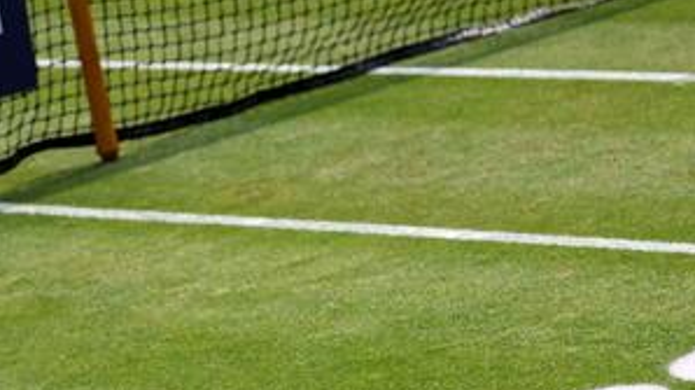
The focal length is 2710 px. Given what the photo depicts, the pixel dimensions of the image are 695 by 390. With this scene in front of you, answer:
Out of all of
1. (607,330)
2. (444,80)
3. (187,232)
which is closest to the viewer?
(607,330)

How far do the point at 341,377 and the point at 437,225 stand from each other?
2156 mm

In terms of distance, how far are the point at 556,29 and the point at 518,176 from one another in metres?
3.27

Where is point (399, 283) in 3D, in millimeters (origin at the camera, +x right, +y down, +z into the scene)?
(214, 362, 11098)

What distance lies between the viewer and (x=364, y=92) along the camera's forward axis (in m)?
14.8

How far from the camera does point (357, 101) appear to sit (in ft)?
47.9

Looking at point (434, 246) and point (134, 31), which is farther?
point (134, 31)

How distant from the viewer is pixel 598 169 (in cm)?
1267

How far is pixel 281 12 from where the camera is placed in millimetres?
17214

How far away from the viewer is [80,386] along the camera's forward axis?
10.2 m

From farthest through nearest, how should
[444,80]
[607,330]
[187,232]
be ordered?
1. [444,80]
2. [187,232]
3. [607,330]

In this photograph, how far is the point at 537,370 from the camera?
31.8 feet

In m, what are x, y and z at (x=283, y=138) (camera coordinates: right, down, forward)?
(-0.33, -0.29, 14.06)

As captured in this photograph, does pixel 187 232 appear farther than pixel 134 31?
No

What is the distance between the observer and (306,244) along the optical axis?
11951 millimetres

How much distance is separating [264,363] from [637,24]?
19.7ft

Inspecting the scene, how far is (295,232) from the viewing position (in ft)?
39.9

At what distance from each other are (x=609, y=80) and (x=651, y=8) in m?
1.83

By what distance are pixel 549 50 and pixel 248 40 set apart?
2197mm

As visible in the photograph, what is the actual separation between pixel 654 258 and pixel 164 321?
1996 millimetres

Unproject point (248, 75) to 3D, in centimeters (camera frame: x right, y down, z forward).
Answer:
(-57, -69, 1569)

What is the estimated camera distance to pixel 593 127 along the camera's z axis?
13.4 meters
